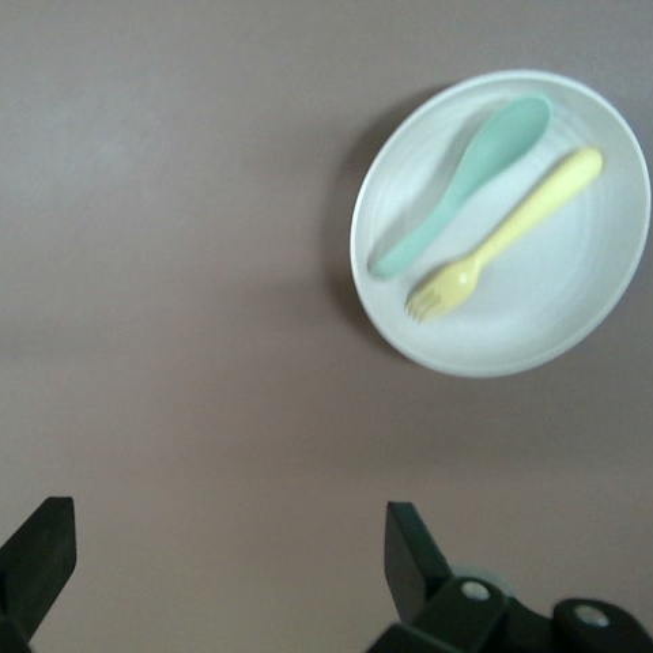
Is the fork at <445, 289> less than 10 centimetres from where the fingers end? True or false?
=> False.
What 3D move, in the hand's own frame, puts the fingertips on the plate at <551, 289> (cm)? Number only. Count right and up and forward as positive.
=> [22.0, 7.4, 22.6]
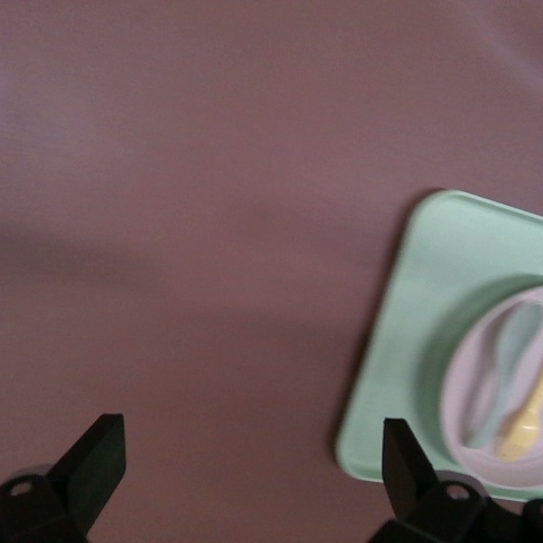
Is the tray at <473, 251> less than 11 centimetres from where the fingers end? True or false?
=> False.
